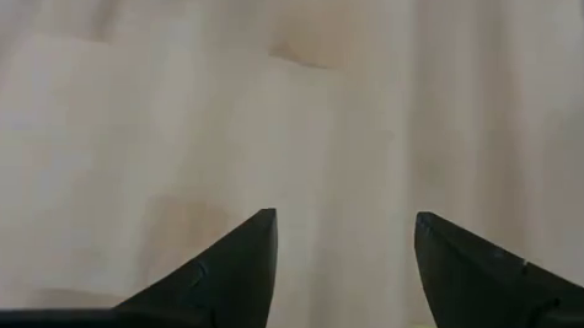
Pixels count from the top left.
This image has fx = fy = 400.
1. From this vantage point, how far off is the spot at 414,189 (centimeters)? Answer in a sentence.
The estimated depth of the spot at 414,189 from the camera is 26.2 cm.
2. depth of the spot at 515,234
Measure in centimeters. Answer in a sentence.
The spot at 515,234 sits 26.5 cm from the camera.
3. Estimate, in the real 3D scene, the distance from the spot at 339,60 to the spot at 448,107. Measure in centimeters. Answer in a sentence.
The distance of the spot at 339,60 from the spot at 448,107 is about 8.7 cm.
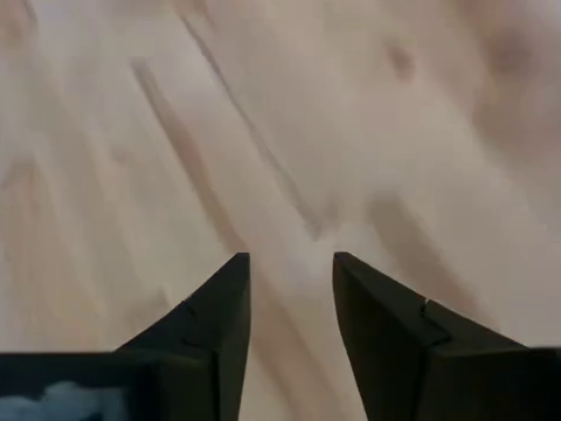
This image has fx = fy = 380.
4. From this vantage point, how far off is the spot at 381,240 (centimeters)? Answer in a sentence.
The estimated depth of the spot at 381,240 from the camera is 18.1 cm.
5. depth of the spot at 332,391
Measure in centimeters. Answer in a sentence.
The spot at 332,391 sits 17.7 cm from the camera.
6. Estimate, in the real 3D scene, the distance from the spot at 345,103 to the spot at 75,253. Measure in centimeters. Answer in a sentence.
The distance of the spot at 345,103 from the spot at 75,253 is about 17.9 cm.
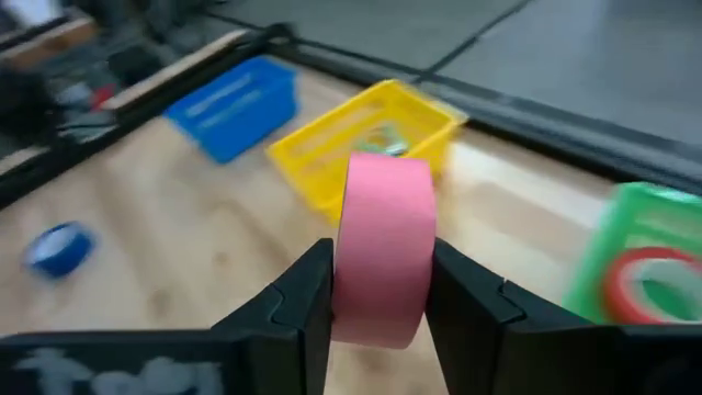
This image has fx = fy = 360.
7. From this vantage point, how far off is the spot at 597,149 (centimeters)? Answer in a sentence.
The estimated depth of the spot at 597,149 from the camera is 30.2 cm.
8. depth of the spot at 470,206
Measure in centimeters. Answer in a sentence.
The spot at 470,206 sits 31.8 cm from the camera.
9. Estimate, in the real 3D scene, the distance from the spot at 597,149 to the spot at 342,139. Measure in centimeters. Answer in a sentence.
The distance of the spot at 597,149 from the spot at 342,139 is about 23.5 cm.
